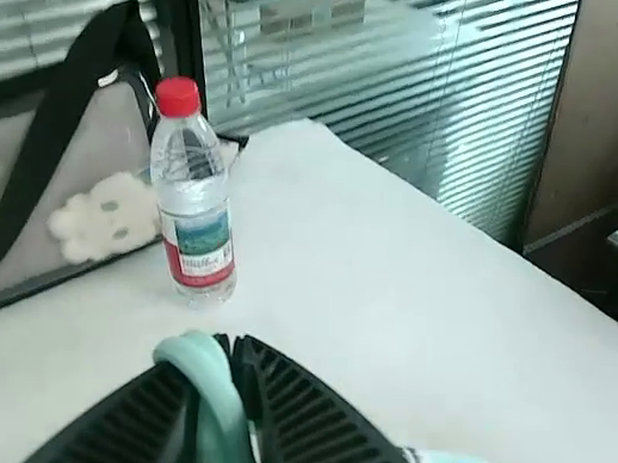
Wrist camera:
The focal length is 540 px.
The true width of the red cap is 3.2 centimeters.
